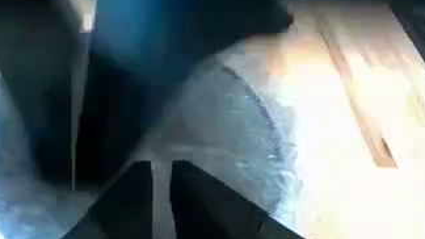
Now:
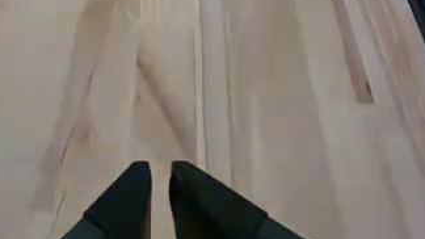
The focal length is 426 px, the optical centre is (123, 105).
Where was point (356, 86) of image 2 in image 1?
[369, 140]
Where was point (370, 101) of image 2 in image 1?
[392, 166]
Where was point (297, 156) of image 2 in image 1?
out of view
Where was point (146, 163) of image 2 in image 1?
on the gripper
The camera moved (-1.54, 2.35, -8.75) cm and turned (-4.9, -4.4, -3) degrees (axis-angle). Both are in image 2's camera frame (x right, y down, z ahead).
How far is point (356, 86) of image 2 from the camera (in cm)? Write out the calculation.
Same point in image 1: (369, 140)
Lens distortion: small
With the camera's turn undone = (369, 140) rotated by (4.9, 4.4, 3) degrees = (412, 119)
Disparity in x = 412 − 356 = 56 px
Pixels from centre = 412 − 123 = 289 px
Depth = (focal length × move right − pixels from centre × move ahead) / disparity = (426 × (-1.54) − 289 × (-8.75)) / 56 = (-656.04 − (-2528.75)) / 56 = 1872.71 / 56 = 33.4 cm
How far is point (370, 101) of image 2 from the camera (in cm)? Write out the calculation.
Same point in image 1: (392, 166)
Lens distortion: small
With the camera's turn undone = (392, 166) rotated by (4.9, 4.4, 3) degrees = (434, 147)
Disparity in x = 434 − 370 = 64 px
Pixels from centre = 434 − 123 = 311 px
Depth = (focal length × move right − pixels from centre × move ahead) / disparity = (426 × (-1.54) − 311 × (-8.75)) / 64 = (-656.04 − (-2721.25)) / 64 = 2065.21 / 64 = 32.3 cm
